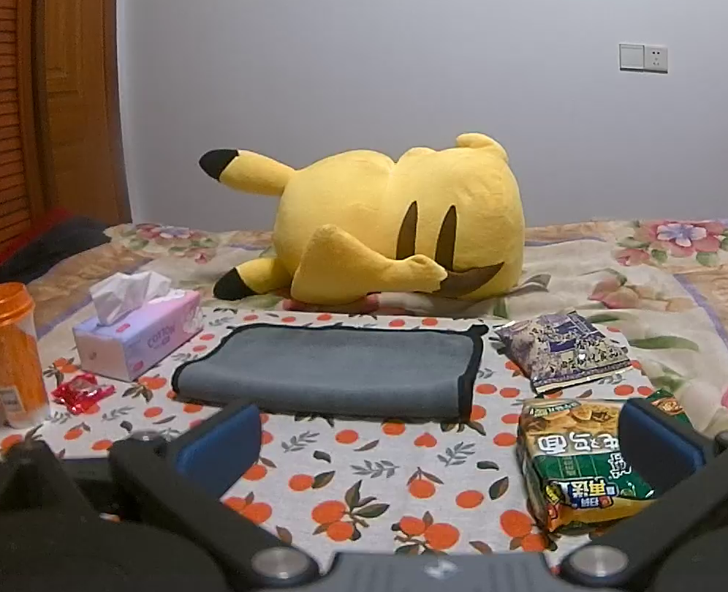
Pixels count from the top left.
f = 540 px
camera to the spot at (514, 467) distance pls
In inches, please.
Roughly 15.7 inches from the viewpoint.
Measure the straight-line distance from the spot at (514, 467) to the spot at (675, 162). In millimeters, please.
It's about 1613 millimeters.
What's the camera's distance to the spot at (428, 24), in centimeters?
It's about 163.1 centimeters away.
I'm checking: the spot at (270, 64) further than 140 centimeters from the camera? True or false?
True.
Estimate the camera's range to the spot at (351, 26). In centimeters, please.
169.1 centimeters from the camera.
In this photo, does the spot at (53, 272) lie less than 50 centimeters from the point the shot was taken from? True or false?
False.
